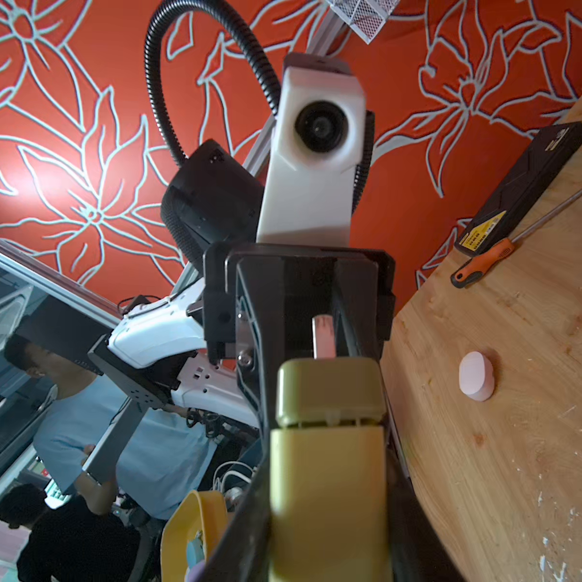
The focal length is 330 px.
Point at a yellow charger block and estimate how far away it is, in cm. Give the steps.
Pixel: (329, 542)
Opposite edges: (270, 503), (385, 503)
Size in the image = 385 - 270 = 115 px
Actual size ≈ 2.6 cm
Distance from the camera = focal length × actual size / size in the image = 330 × 2.6 / 115 = 7.5 cm
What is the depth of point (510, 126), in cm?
64.8
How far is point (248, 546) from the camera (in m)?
0.06
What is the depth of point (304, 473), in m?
0.07
